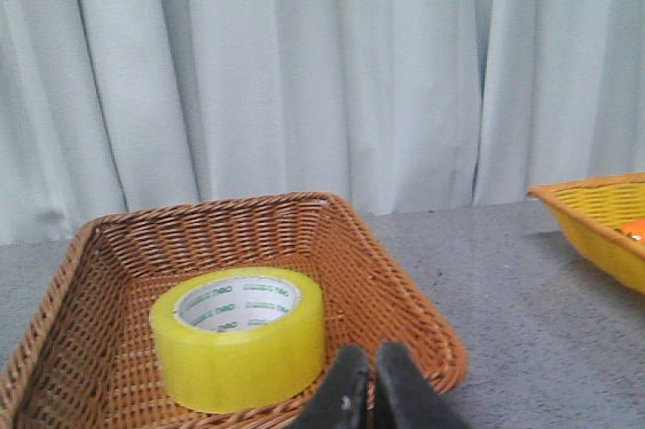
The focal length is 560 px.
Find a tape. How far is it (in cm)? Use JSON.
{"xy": [241, 334], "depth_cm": 33.0}
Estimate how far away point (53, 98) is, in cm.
58.7
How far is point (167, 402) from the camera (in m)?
0.360
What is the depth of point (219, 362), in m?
0.325
